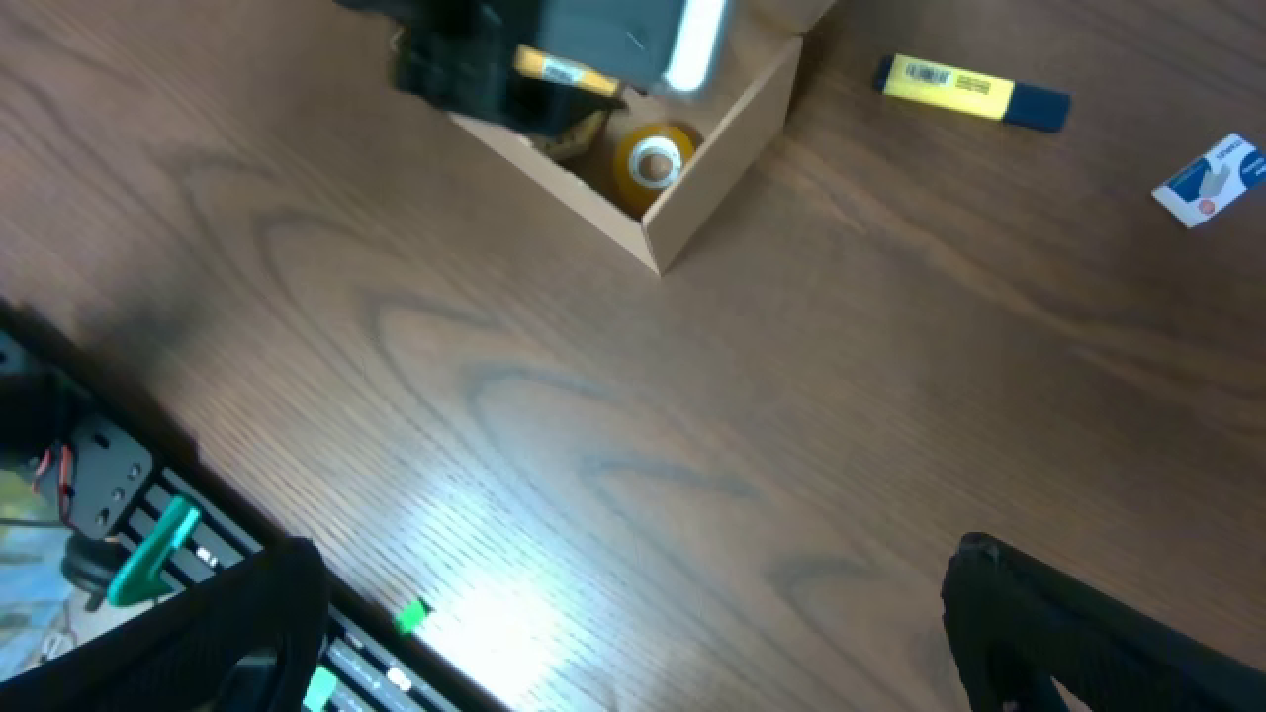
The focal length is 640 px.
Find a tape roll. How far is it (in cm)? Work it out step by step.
Position in the image: (657, 149)
Endpoints: (618, 191), (680, 129)
Apparent size = √((680 − 618)² + (191 − 129)²) = 88 px
Actual size ≈ 5.7 cm
Distance = focal length × actual size / apparent size = 640 × 5.7 / 88 = 41.5 cm
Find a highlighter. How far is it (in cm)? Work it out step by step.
Position in the image: (916, 80)
Endpoints: (879, 71), (1066, 115)
Apparent size = √((1066 − 879)² + (115 − 71)²) = 192 px
Actual size ≈ 11.5 cm
Distance = focal length × actual size / apparent size = 640 × 11.5 / 192 = 38.3 cm
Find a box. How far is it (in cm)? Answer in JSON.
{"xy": [736, 111], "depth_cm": 33.5}
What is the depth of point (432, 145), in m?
0.47
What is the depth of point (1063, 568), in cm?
37.1
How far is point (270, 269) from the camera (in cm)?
47.1
